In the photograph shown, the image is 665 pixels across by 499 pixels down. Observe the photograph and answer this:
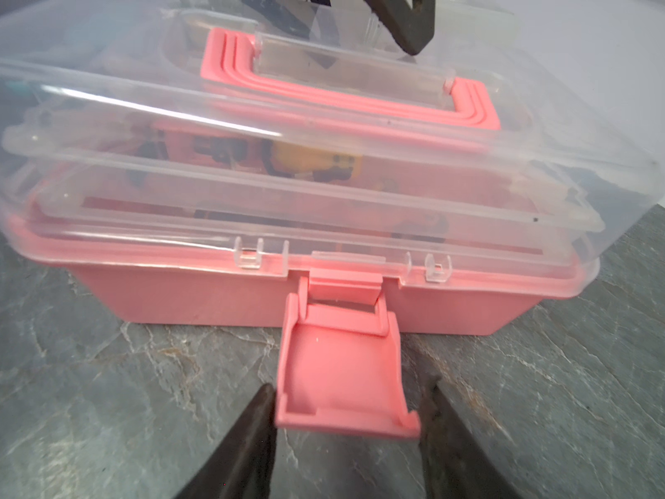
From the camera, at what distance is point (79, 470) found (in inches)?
5.06

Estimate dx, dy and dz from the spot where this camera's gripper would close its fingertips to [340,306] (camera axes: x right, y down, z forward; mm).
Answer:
(0, -26, 26)

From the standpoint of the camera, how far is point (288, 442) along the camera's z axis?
143 millimetres

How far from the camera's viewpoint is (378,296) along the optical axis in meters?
0.12

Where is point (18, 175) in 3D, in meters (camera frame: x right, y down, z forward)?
(-0.102, -0.023, 0.094)

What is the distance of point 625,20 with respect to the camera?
34.6 centimetres

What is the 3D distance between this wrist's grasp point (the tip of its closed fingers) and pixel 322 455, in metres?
0.07

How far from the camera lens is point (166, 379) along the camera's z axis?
0.503ft

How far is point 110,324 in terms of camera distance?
0.17m

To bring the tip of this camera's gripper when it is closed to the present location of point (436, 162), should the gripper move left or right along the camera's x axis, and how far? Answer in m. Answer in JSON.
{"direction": "right", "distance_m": 0.033}

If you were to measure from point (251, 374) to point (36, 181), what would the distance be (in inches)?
4.71

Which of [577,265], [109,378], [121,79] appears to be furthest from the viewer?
[109,378]

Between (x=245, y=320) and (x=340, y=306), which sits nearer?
(x=340, y=306)

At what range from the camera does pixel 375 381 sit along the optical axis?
0.10 meters

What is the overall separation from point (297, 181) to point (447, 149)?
0.05 m

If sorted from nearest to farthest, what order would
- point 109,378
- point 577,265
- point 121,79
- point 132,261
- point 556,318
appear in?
point 121,79 → point 132,261 → point 577,265 → point 109,378 → point 556,318

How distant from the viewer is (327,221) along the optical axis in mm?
114

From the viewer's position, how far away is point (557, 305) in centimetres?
21.9

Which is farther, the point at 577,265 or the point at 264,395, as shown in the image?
the point at 577,265

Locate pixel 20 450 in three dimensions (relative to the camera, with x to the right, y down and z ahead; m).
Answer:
(-0.138, 0.083, 0.130)

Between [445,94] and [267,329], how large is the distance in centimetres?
15.3

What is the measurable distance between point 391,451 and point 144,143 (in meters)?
0.17

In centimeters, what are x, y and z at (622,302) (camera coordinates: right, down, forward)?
(24.8, 4.2, 23.0)

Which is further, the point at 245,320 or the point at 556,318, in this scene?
the point at 556,318

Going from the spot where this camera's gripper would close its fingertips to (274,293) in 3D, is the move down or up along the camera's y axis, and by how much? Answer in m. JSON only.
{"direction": "up", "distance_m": 0.029}

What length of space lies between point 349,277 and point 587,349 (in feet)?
0.67

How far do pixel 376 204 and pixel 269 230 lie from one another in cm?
4.4
